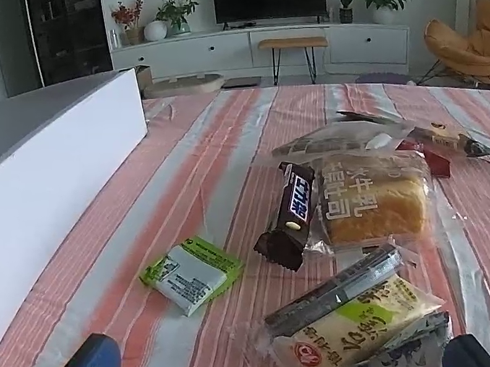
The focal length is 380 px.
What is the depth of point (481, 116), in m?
0.540
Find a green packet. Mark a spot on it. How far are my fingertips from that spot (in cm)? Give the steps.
Where the fingertips would meet: pixel (280, 327), depth ≈ 13.1 cm
Green packet: pixel (197, 270), depth ≈ 27.2 cm
Ahead = object depth - fingertip depth = 27.2 - 13.1 = 14.1 cm
Right of the fingertips ≈ -6.1 cm
Down from the fingertips ≈ -0.4 cm
Distance = √(ahead² + right² + down²) = √(14.1² + (-6.1)² + (-0.4)²) = 15.4 cm
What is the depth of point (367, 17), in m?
2.672
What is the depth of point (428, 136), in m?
0.438
